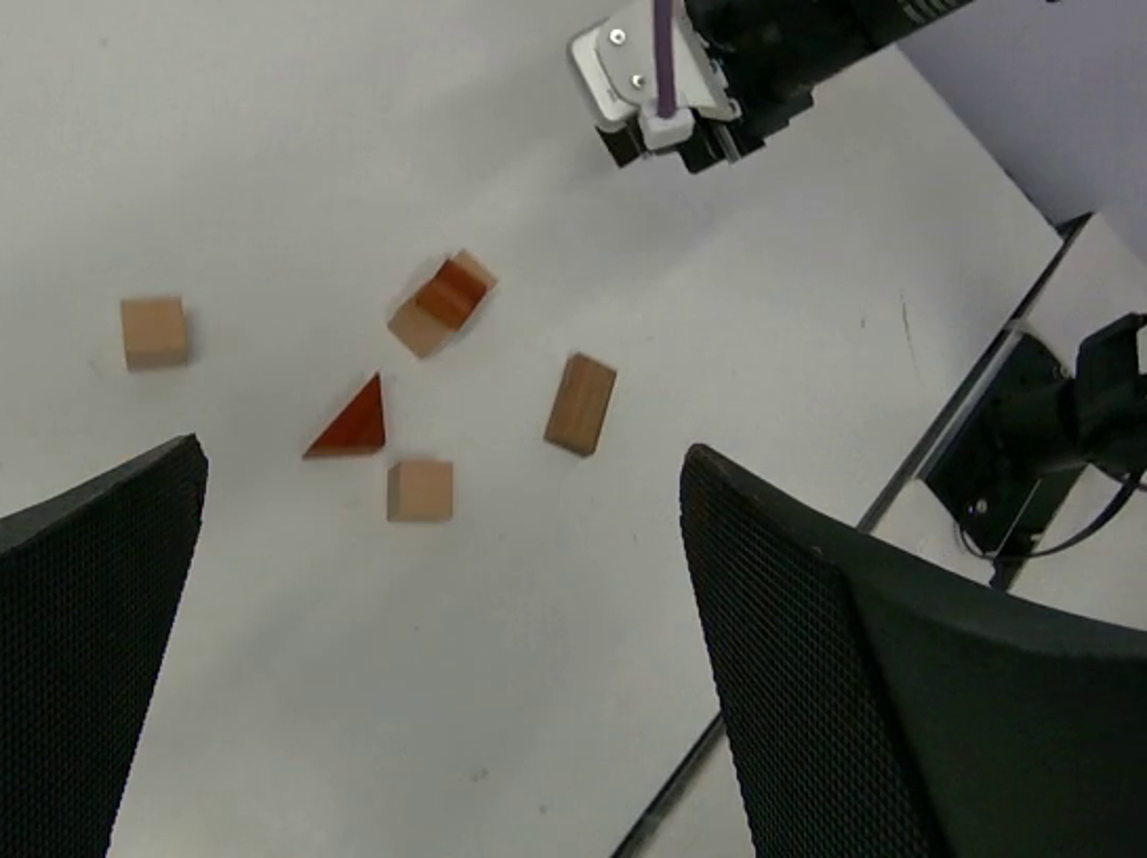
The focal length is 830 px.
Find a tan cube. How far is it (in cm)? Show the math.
Position in the image: (419, 480)
Opposite edges: (388, 489), (453, 489)
Size in pixels = 453 - 388 = 65 px
True size ≈ 3.6 cm
Depth = focal length × true size / size in pixels = 830 × 3.6 / 65 = 46.0 cm
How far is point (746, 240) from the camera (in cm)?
62.1
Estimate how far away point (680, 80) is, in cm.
34.1
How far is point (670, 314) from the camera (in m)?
0.58
